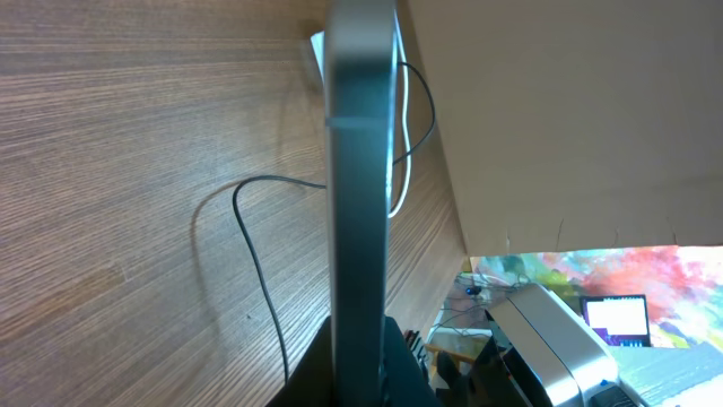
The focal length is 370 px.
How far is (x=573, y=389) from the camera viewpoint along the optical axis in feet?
0.358

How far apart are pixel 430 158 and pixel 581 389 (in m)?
0.747

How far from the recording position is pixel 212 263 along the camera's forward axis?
35.0 centimetres

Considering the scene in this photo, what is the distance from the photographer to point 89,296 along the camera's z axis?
0.264 metres

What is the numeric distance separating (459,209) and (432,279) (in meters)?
0.251

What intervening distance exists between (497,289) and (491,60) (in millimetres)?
1994

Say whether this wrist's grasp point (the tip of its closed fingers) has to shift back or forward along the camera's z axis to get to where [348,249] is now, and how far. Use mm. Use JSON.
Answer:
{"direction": "back", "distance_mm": 39}

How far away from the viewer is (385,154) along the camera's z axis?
5.1 centimetres

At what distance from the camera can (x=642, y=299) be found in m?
2.094

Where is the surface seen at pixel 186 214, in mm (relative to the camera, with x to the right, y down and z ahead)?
(-160, 8, 333)

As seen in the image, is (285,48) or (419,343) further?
(419,343)

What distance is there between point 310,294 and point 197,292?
155 mm

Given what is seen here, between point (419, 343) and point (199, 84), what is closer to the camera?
point (199, 84)

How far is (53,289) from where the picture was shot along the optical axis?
9.74 inches

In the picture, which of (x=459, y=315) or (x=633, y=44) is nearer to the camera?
(x=633, y=44)

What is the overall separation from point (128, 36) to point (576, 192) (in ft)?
2.762

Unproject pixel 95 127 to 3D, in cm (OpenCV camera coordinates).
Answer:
(-20.5, -6.0, 27.8)

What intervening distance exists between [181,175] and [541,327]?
0.315m

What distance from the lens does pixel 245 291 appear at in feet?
1.241

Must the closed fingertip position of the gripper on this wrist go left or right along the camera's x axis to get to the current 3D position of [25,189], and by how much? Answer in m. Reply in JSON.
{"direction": "left", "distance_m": 0.223}

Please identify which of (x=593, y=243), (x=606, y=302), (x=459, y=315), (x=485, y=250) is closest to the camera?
(x=593, y=243)

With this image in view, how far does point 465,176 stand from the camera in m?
0.906

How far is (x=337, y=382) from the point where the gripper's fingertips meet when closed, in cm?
3.0

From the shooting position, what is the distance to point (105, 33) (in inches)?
11.46

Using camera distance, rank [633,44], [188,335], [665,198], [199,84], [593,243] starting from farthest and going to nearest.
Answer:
1. [593,243]
2. [665,198]
3. [633,44]
4. [199,84]
5. [188,335]

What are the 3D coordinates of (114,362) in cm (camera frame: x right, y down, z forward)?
(-18.6, 11.8, 27.3)

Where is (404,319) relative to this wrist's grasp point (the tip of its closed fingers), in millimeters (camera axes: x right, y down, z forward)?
(78, 172, 562)
